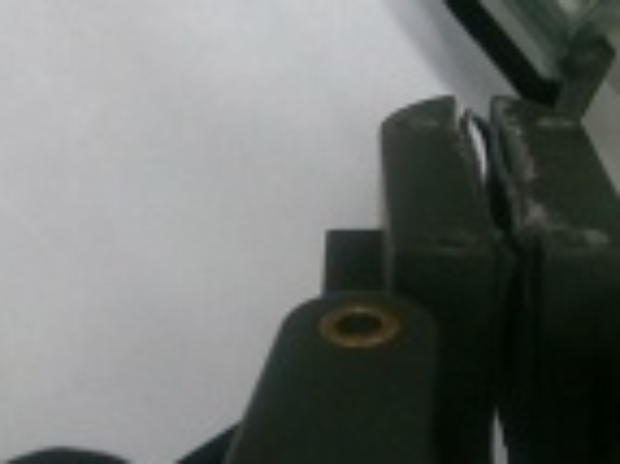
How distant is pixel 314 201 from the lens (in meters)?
0.136

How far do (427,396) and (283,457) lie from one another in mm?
11

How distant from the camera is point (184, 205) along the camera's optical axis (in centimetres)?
14.0

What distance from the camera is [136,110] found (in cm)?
14.4

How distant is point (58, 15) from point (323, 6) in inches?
1.62

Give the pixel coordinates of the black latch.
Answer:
[496,41]

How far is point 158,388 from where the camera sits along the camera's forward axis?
0.137 m

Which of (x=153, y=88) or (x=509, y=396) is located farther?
(x=153, y=88)

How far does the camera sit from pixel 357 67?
138mm

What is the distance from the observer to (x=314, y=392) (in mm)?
68

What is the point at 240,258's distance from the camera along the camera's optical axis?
13.7 cm

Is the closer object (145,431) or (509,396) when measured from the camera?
(509,396)

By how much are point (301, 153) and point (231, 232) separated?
0.049 ft

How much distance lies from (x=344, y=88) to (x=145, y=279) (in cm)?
4.0

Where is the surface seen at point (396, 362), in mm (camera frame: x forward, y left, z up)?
(70, -7, -10)

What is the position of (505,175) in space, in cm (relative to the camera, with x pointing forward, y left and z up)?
(9.3, -2.0, 0.6)

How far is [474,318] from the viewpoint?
3.11 inches
